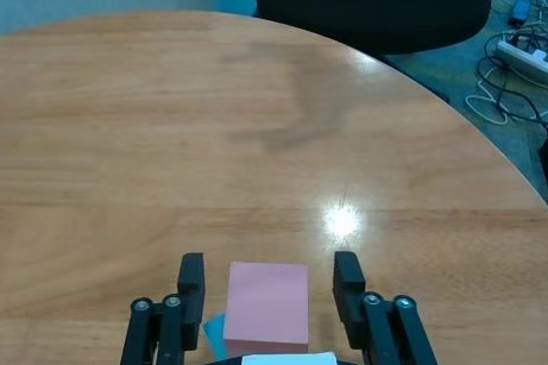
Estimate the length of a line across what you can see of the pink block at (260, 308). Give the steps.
True size ≈ 2.7 cm
Edge pixels: (226, 308), (308, 308)
Size in pixels = 308 − 226 = 82 px
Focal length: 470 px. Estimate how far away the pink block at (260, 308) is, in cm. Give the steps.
Distance from the camera = focal length × true size / size in pixels = 470 × 2.7 / 82 = 15.5 cm
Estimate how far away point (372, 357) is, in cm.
13.3
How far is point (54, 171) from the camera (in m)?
0.331
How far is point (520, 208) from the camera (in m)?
0.294
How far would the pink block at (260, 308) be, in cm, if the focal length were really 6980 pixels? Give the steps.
Distance from the camera = focal length × true size / size in pixels = 6980 × 2.7 / 82 = 229.8 cm
